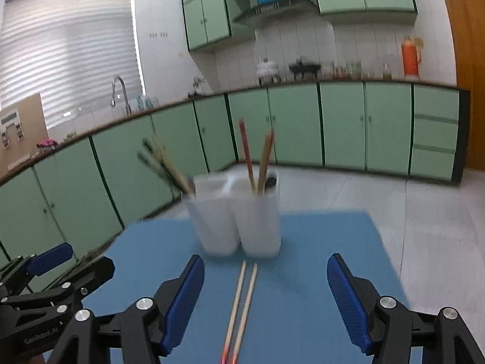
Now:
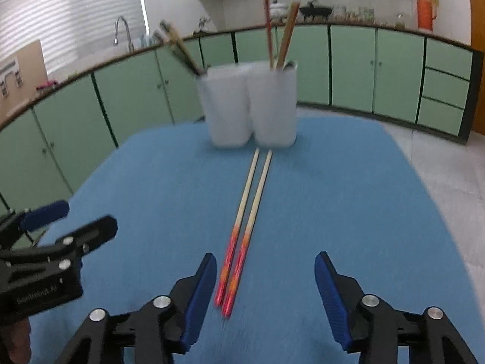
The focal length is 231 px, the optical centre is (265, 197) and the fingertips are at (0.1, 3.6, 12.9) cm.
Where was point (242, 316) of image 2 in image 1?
out of view
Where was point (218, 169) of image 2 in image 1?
[210, 281]
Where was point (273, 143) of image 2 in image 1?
[260, 253]
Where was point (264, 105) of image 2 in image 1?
[248, 222]
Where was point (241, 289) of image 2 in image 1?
out of view
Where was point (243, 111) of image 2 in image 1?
[229, 227]
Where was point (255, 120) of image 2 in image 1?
[241, 234]
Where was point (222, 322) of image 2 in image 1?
out of view
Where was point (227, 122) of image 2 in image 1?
[215, 235]
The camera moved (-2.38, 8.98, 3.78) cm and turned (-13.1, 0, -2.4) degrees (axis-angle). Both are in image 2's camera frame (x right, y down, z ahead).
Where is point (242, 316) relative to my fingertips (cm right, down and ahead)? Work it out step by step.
Match in image 1: out of view, so can't triangulate
Estimated depth ≈ 16.0 cm
Right of the camera ≈ -1.8 cm
Down from the camera ≈ 9.2 cm
From the fingertips = (right, down, depth) - fingertips = (-1.8, 9.2, 16.0) - (0.1, 3.6, 12.9) = (-1.9, 5.6, 3.1) cm
Is that point where the fingertips would close? no
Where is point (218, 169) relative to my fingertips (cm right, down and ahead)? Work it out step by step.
Match in image 1: (210, 281)
Lens distortion: too large to triangulate
Estimated depth ≈ 32.4 cm
Right of the camera ≈ -6.8 cm
Down from the camera ≈ -4.0 cm
From the fingertips = (right, down, depth) - fingertips = (-6.8, -4.0, 32.4) - (0.1, 3.6, 12.9) = (-6.9, -7.6, 19.5) cm
Is that point where the fingertips would close? no
